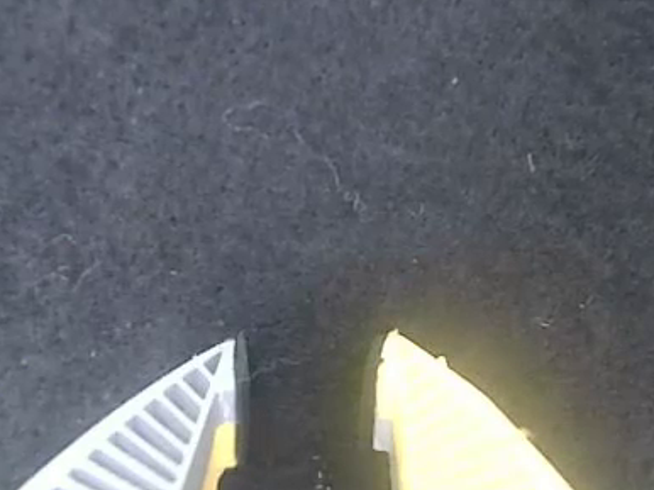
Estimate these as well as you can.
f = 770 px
**Need depth of point 124,77 from the camera.
[A] 41.3 cm
[B] 20.6 cm
[C] 82.6 cm
[D] 10.3 cm**
[D]

**Please give distance of point 595,168 from point 349,429.
[A] 5.5 cm
[B] 2.5 cm**
[A]

**Distance, point 217,195 to point 641,287?
[A] 6.8 cm
[B] 4.2 cm
[C] 10.8 cm**
[A]

**Quick one: depth of point 217,195?
[A] 5.8 cm
[B] 10.9 cm**
[B]

